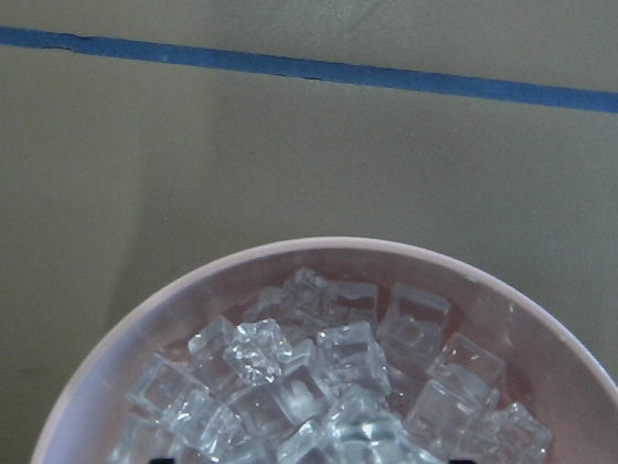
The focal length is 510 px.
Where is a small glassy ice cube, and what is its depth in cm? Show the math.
Pixel: (467, 369)
Opposite edges: (442, 352), (492, 385)
Apparent span = sqrt((492 - 442)^2 + (385 - 352)^2) = 60 px
Real span: about 2.3 cm
Distance from the camera = focal length * real span / apparent span = 510 * 2.3 / 60 = 19.6 cm
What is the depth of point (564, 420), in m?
0.184
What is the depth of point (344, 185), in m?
0.258
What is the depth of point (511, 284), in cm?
25.1
